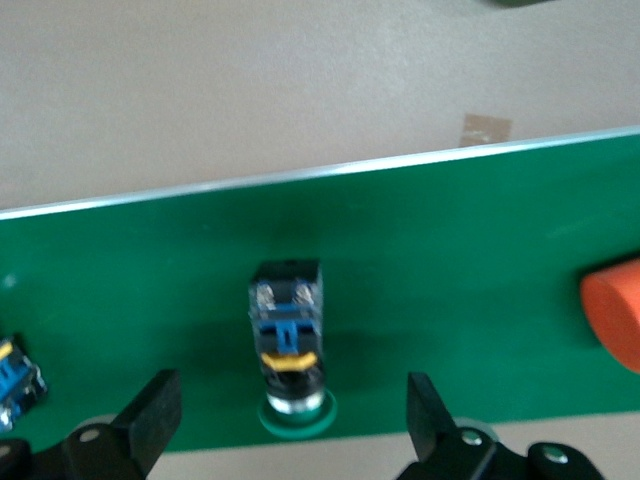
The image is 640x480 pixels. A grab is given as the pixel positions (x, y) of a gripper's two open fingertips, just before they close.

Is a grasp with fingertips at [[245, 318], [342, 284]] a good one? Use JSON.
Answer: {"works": true}

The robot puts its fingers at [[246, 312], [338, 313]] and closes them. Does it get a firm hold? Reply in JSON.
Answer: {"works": true}

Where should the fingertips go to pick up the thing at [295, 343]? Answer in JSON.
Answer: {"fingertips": [[245, 335], [346, 339]]}

